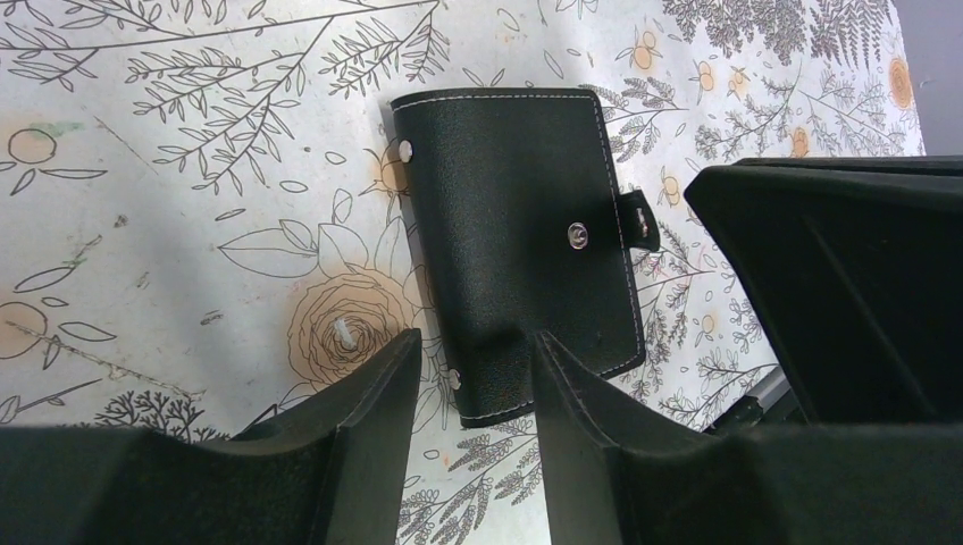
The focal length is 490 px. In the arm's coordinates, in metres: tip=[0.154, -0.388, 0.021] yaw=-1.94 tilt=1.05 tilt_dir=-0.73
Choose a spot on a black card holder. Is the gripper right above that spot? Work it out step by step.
Black card holder: pixel (526, 220)
Going straight down, the gripper lands at: (472, 338)
Gap right in the picture ~ 0.017 m
Gap up in the picture ~ 0.039 m
Picture right, in the arm's axes = (cos(yaw), sin(yaw)) = (cos(-1.94), sin(-1.94)) = (-0.361, -0.933)
Picture up, in the arm's axes = (-sin(yaw), cos(yaw)) = (0.933, -0.361)
Move = gap right * picture right + gap up * picture up = 0.017 * (-0.361, -0.933) + 0.039 * (0.933, -0.361) = (0.030, -0.030) m
Goal = tip + move = (0.154, -0.388) + (0.030, -0.030) = (0.184, -0.418) m
Length of the move = sqrt(0.030**2 + (-0.030)**2) = 0.042 m
Lined up (within 0.02 m)? 0.042 >= 0.02, so no
